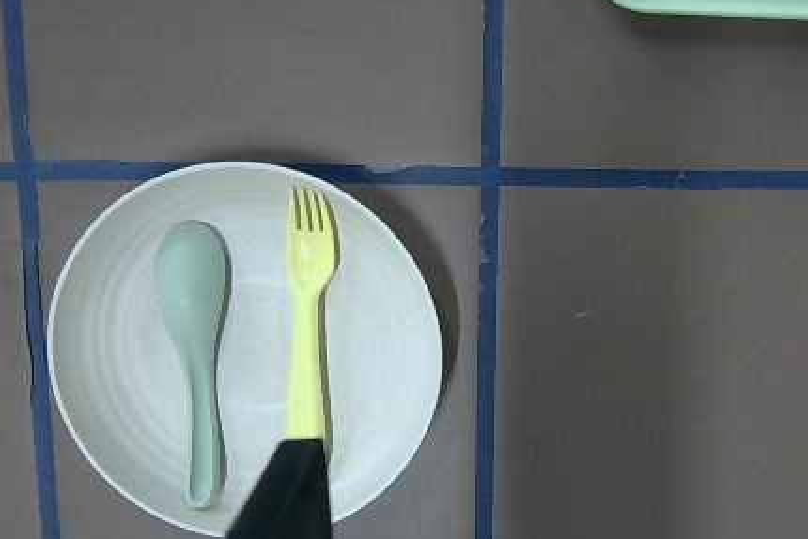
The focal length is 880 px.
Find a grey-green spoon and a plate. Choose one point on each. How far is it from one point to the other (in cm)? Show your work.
Grey-green spoon: pixel (192, 258), depth ~ 45.5 cm
Plate: pixel (111, 357), depth ~ 46.4 cm
Offset across the image ~ 7.0 cm
Depth offset = 46.4 - 45.5 = 0.9 cm
Total distance = sqrt(offset across the image**2 + depth offset**2) = sqrt(7.0**2 + 0.9**2) = 7.1 cm
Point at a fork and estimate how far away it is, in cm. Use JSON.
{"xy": [312, 254], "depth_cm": 45.8}
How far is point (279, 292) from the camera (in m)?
0.470
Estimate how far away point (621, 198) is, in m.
0.466
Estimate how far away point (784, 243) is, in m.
0.472
